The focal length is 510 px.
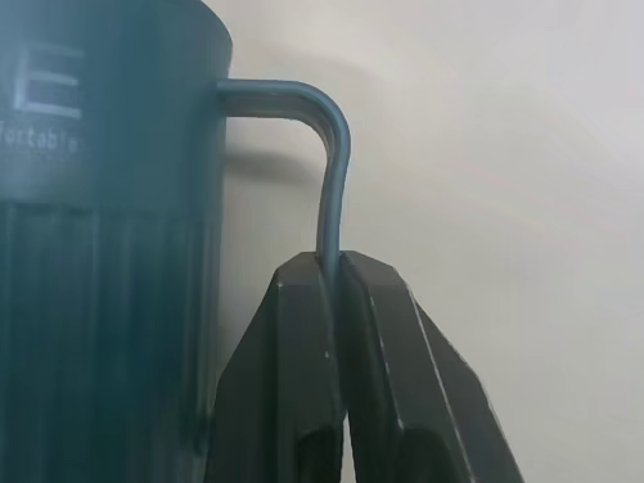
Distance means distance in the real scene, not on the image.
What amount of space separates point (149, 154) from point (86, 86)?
1.4cm

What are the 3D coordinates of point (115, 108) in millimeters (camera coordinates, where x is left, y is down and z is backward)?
(32, -20, -75)

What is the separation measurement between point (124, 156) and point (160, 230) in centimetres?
1.3

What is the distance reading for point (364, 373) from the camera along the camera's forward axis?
69mm

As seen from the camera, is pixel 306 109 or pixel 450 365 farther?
pixel 306 109

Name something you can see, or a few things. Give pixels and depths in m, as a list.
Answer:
- mug (43,238): 0.070 m

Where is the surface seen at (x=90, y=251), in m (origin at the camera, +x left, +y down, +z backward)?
(0.034, 0.001, -0.073)

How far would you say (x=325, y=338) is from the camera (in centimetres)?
6.7

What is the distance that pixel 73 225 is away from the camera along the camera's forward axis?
2.81 inches

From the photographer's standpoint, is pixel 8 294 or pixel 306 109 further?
pixel 306 109

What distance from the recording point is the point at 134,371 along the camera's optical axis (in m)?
0.077

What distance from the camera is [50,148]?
0.070 metres

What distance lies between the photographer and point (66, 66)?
71mm

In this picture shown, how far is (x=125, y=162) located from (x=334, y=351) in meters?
0.042

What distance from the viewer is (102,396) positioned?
0.242 ft

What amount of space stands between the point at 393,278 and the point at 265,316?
2.1 cm

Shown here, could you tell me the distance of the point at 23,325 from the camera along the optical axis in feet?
0.228
